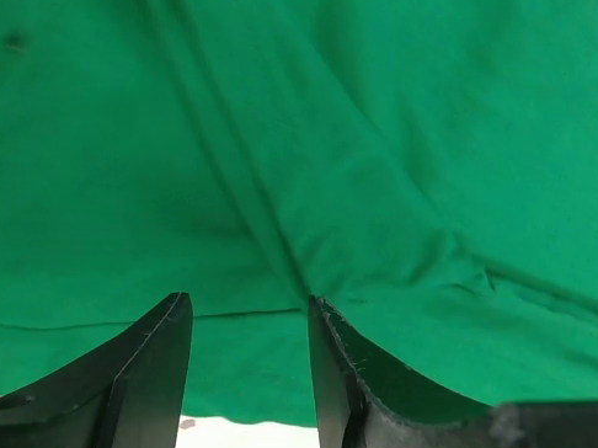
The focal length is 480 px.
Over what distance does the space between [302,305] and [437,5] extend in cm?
11.7

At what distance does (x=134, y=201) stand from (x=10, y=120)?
4.3 centimetres

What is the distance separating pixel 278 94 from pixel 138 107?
0.043 metres

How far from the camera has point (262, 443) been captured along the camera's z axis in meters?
0.233

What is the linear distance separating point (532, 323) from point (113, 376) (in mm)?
207

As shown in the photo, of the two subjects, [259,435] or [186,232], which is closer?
[186,232]

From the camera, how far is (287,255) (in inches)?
7.01

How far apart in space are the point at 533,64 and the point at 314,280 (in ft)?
0.363

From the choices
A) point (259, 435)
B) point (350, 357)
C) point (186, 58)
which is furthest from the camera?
point (259, 435)

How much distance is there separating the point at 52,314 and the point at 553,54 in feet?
0.657

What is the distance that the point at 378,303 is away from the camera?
0.202 metres

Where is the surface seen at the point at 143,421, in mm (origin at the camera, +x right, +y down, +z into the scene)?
(-29, 37, 88)

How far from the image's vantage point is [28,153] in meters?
0.140

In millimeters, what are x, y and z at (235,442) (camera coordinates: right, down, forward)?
(-30, 105, 228)

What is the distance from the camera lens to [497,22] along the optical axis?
0.534ft

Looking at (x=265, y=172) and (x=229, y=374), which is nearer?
(x=265, y=172)

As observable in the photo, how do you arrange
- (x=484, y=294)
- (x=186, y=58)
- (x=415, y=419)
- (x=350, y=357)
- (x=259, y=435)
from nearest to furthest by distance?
1. (x=415, y=419)
2. (x=350, y=357)
3. (x=186, y=58)
4. (x=484, y=294)
5. (x=259, y=435)

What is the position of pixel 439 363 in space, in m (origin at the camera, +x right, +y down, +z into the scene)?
(0.067, 0.066, 0.231)

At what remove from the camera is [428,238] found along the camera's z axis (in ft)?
0.618

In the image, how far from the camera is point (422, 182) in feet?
0.598

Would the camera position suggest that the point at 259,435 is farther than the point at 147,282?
Yes

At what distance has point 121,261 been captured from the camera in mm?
163

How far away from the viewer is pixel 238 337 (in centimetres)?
19.2
